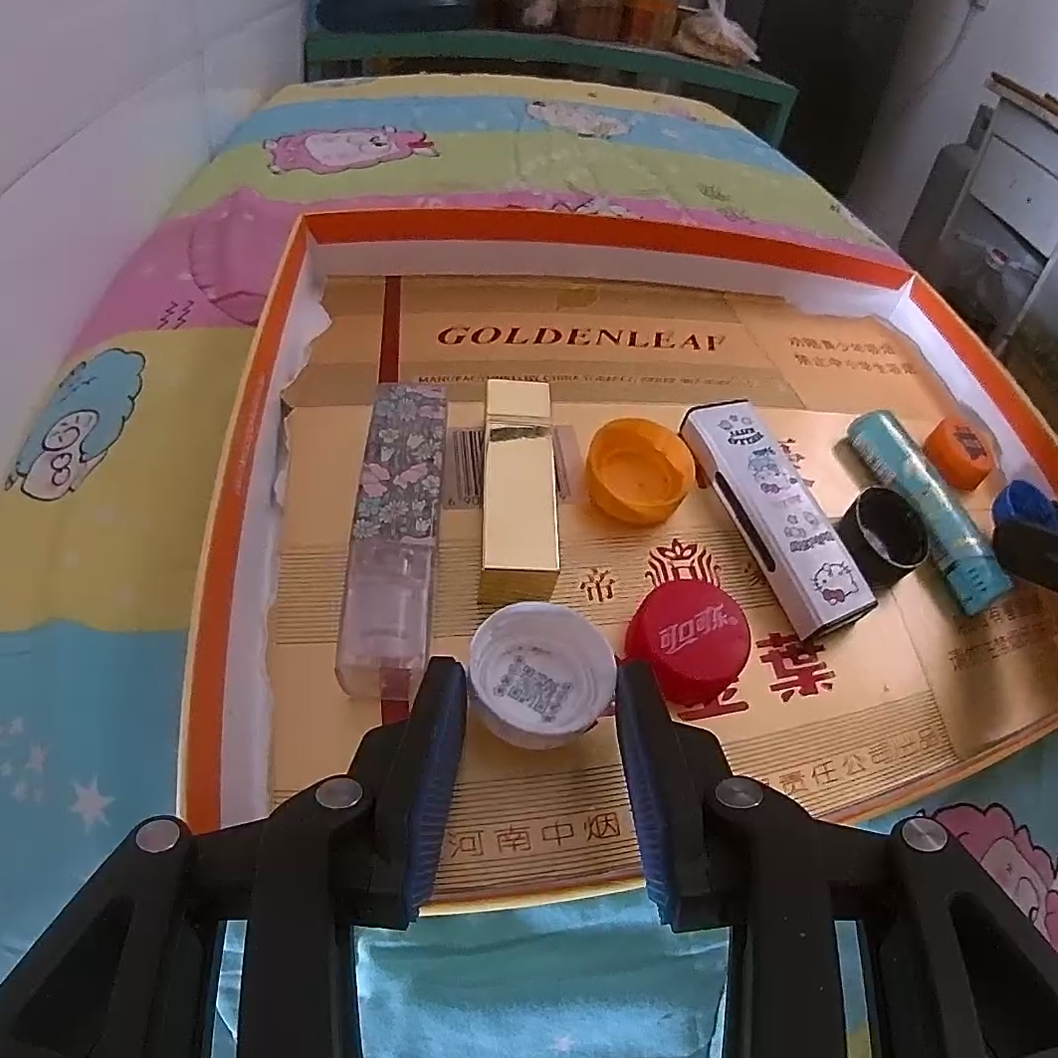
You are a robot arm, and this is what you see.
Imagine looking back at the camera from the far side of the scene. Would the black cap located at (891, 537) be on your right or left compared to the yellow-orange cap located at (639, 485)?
Left

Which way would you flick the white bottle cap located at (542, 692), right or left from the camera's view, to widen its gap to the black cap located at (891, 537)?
Left

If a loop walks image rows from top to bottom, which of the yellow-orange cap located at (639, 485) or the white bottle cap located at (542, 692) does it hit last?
The white bottle cap

